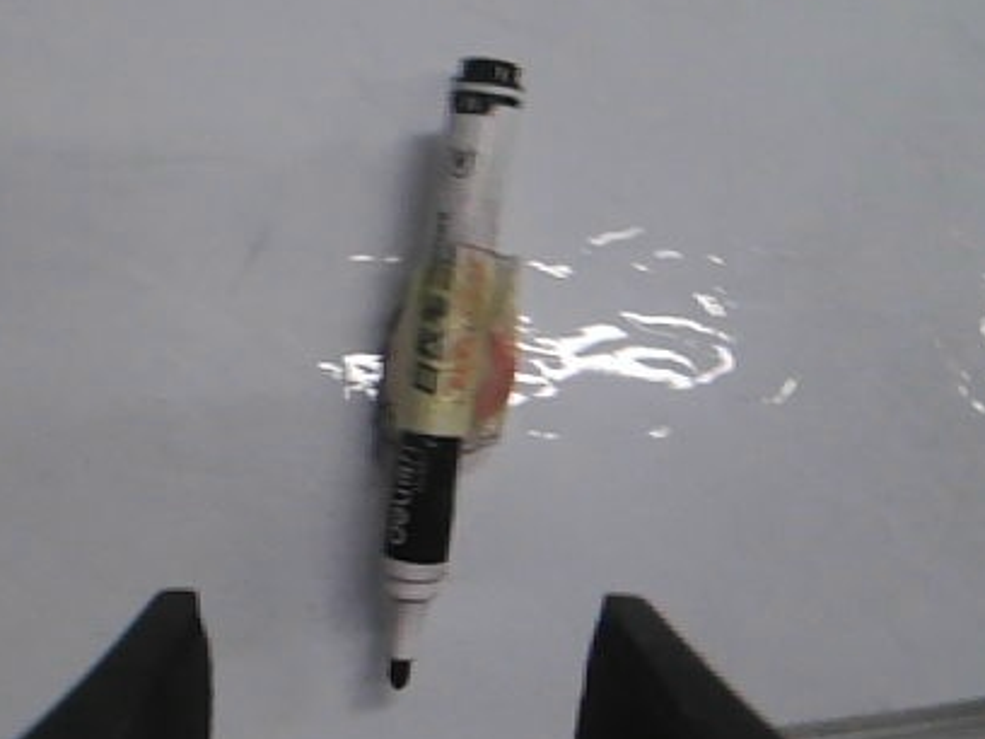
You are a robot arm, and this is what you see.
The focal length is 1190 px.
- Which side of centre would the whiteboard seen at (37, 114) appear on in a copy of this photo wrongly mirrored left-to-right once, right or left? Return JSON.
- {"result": "right"}
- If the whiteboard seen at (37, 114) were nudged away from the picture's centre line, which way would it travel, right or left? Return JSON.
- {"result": "left"}
